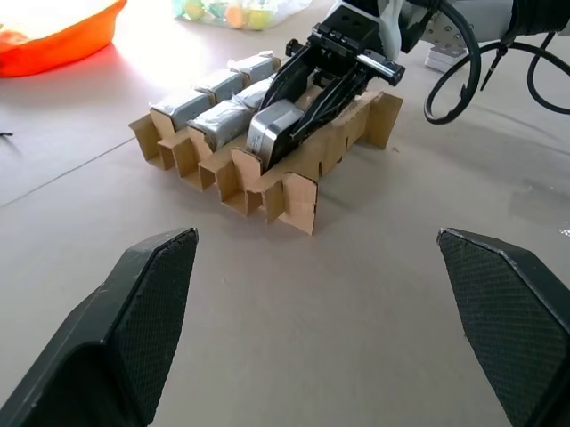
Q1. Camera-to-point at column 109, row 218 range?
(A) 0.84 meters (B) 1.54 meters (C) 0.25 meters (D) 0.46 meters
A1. (C)

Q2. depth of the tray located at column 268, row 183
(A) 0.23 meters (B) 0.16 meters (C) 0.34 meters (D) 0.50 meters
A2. (A)

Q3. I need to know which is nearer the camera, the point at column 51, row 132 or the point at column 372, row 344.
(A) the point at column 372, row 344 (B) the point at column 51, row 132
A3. (A)

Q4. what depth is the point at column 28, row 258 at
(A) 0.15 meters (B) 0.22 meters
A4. (B)

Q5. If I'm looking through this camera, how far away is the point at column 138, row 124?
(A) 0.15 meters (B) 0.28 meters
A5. (B)

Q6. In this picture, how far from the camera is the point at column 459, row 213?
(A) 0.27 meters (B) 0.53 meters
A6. (A)

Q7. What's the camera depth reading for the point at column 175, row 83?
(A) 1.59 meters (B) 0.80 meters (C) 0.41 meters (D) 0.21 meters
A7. (C)

